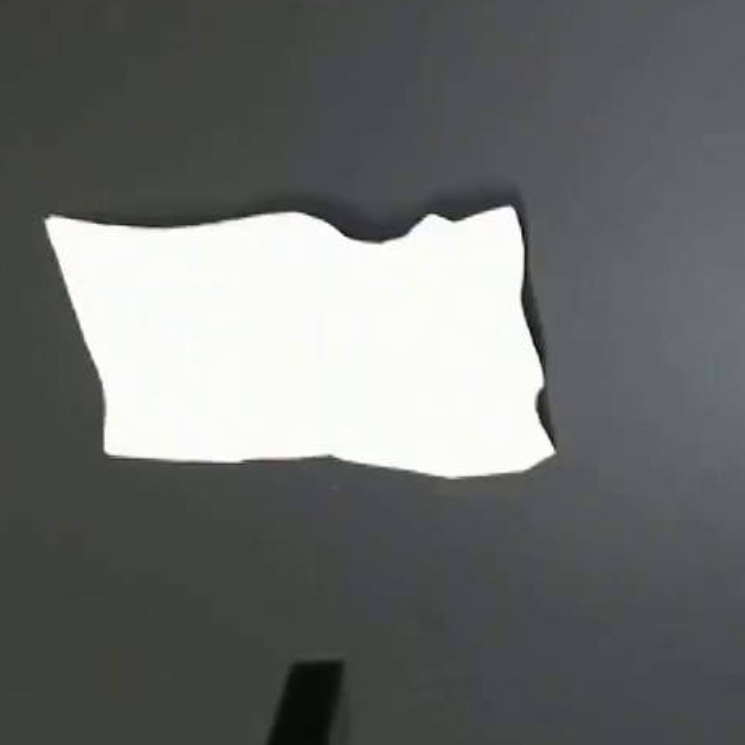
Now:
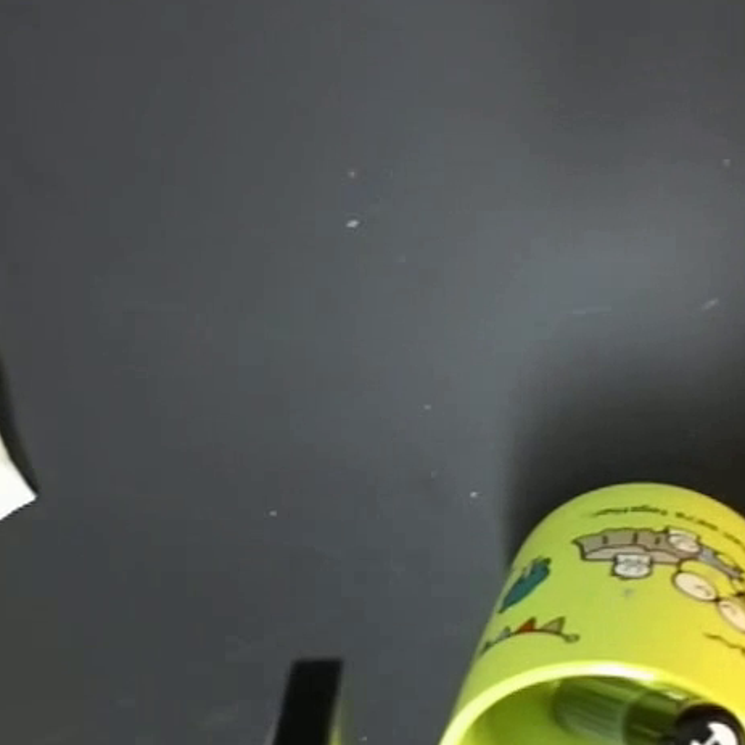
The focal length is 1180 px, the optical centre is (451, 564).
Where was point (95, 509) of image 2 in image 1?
[609, 463]
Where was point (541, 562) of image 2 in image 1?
out of view
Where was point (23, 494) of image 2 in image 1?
[547, 450]
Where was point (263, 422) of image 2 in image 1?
out of view
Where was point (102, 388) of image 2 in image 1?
[631, 368]
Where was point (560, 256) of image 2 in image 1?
out of view
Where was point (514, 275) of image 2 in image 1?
out of view
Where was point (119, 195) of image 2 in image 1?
[681, 220]
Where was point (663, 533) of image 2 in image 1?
out of view
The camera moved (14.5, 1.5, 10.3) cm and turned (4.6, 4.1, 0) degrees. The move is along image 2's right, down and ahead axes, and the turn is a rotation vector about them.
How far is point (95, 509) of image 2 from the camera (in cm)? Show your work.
Match in image 1: (609, 463)
Lens distortion: small
Corrected for the turn = (609, 463) rotated by (-4.6, -4.1, 0) degrees = (523, 558)
Parallax in x = 523 - 95 = 428 px
Pixels from centre = 523 - 451 = 72 px
Depth = (focal length * move right - pixels from centre * move ahead) / parallax = (1180 * 14.5 - 72 * 10.3) / 428 = (17110 - 741.6) / 428 = 16368.4 / 428 = 38.2 cm
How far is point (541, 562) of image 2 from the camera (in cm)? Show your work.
Match in image 1: out of view, so can't triangulate
Depth by eye ≈ 31.8 cm
